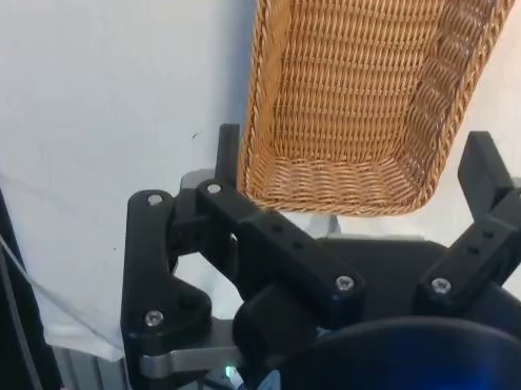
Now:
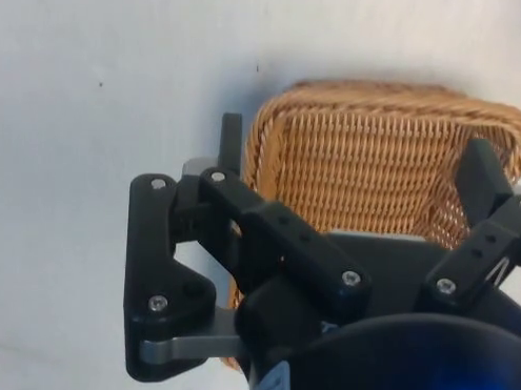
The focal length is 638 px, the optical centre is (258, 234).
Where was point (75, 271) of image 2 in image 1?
[106, 113]
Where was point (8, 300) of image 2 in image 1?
[47, 142]
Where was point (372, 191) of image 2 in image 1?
[382, 22]
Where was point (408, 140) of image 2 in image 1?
out of view
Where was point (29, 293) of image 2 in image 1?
[66, 136]
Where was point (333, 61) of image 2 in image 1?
out of view
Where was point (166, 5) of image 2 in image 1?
out of view
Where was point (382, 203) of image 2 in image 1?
[392, 36]
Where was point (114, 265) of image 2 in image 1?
[141, 106]
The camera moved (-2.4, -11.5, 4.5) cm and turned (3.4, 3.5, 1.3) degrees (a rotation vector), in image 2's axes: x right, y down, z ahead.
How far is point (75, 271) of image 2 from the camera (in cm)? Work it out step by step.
Match in image 1: (106, 113)
Lens distortion: small
Corrected for the turn = (106, 113) rotated by (-3.4, -3.5, -1.3) degrees = (63, 154)
Disparity in y = 154 - 271 = -117 px
Pixels from centre = 154 - 234 = -80 px
Depth = (focal length × move down - pixels from centre × move ahead) / disparity = (638 × (-11.5) - (-80) × 4.5) / (-117) = (-7337 - (-360)) / (-117) = -6977 / (-117) = 59.6 cm
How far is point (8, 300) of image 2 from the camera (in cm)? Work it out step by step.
Match in image 1: (47, 142)
Lens distortion: small
Corrected for the turn = (47, 142) rotated by (-3.4, -3.5, -1.3) degrees = (3, 184)
Disparity in y = 184 - 300 = -116 px
Pixels from centre = 184 - 234 = -50 px
Depth = (focal length × move down - pixels from centre × move ahead) / disparity = (638 × (-11.5) - (-50) × 4.5) / (-116) = (-7337 - (-225)) / (-116) = -7112 / (-116) = 61.3 cm
